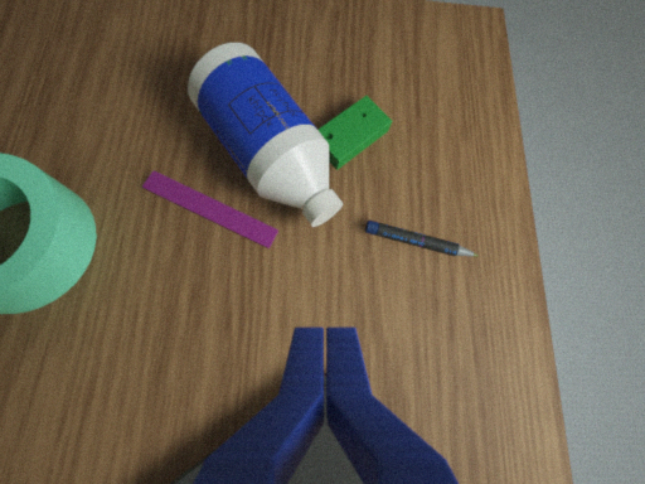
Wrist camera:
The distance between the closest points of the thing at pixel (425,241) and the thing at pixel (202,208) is 7.5 cm.
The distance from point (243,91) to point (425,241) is 18.8 cm.
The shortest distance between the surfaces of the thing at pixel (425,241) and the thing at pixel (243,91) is 3.1 cm.
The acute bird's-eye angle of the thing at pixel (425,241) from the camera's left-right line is 14 deg.
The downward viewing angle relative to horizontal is 73 deg.
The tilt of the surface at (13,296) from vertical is 0 deg.
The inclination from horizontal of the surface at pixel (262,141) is 26 deg.
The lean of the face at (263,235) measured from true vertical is 89 deg.
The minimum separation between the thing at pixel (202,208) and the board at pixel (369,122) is 8.0 cm.
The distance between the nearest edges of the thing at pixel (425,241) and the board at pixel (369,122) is 5.7 cm.
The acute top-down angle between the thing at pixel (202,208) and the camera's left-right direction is 25 deg.
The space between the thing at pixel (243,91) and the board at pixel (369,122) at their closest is 0.9 cm.
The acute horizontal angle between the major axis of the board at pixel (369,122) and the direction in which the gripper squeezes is 41 deg.
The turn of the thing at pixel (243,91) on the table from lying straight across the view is 54 deg.
